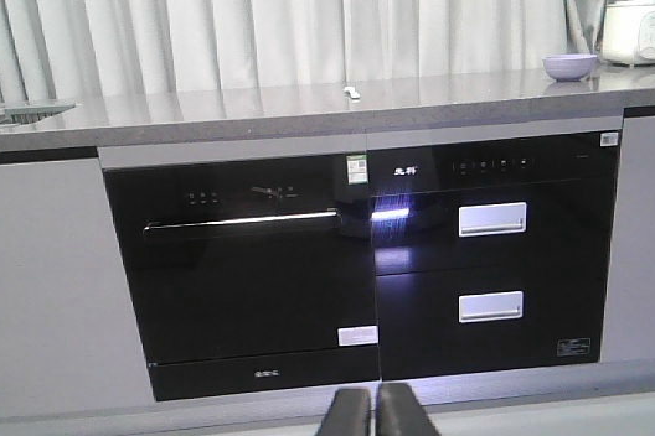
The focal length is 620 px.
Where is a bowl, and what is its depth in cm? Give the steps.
Pixel: (565, 67)
Edge pixels: (545, 67), (593, 67)
Size in pixels = 593 − 545 = 48 px
True size ≈ 11.5 cm
Depth = focal length × true size ÷ size in pixels = 620 × 11.5 ÷ 48 = 148.5 cm
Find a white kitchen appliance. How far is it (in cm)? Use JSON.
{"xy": [645, 31], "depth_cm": 174.3}
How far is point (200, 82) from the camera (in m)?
1.933
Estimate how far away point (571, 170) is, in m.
1.459
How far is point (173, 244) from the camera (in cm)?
144.6
